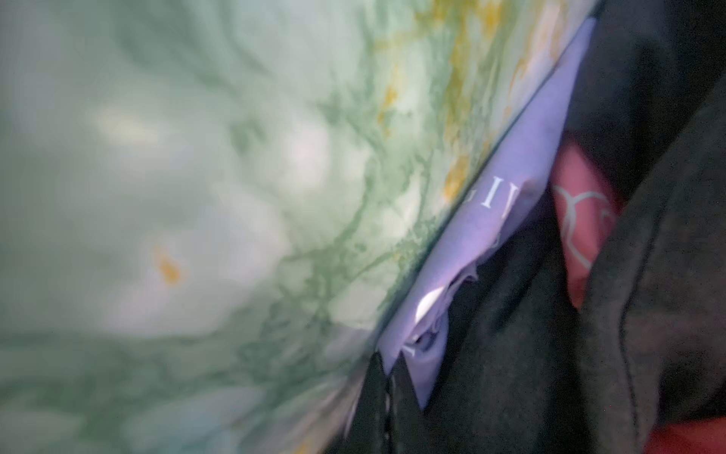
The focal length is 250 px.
What's the range from the camera to pixel x=501, y=411? 8.2 centimetres.
Give the depth of pixel x=613, y=133 relative to the camera. 9.5 centimetres.
Report the depth value at pixel x=476, y=400. 8.5 centimetres.
What is the depth value of pixel x=658, y=84? 9.0 centimetres.
From where the camera stands, is pixel x=244, y=289 or pixel x=485, y=408 closer? Pixel x=244, y=289.
Distance of pixel x=360, y=308 from the lens? 7.4 centimetres.
Give me the direct distance from pixel x=476, y=400 to pixel x=658, y=84. 12.2 centimetres.
